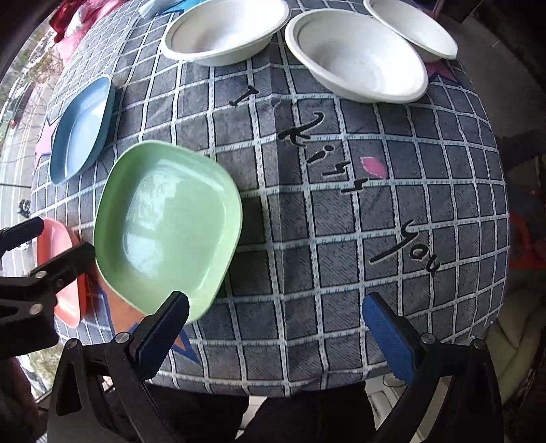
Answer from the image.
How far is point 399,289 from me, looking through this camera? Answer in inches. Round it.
6 in.

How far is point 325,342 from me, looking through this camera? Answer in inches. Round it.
6 in.

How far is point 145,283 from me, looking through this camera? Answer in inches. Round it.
6 in.

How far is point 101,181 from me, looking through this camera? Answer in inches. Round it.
6 in.

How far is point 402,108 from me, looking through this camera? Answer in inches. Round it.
6 in.

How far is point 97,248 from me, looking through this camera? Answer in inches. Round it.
6 in.

